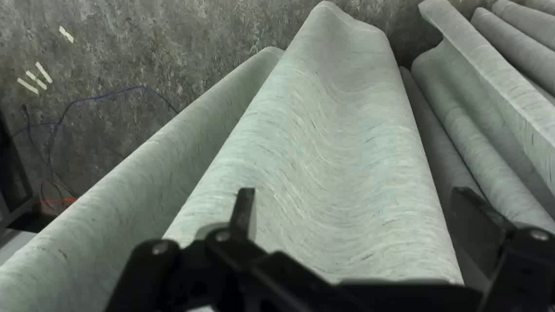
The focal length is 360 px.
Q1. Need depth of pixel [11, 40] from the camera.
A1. approx. 1616 mm

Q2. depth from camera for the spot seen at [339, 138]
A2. approx. 567 mm

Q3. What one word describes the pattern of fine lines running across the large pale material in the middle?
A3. Wavy

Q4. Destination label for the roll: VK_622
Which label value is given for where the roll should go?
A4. The roll should go to VK_622.

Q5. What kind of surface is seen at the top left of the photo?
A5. A mottled grey floor

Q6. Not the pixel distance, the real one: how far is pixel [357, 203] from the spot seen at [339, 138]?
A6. approx. 165 mm

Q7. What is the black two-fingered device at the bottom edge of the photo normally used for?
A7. Gripping

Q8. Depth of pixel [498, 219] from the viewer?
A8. approx. 127 mm

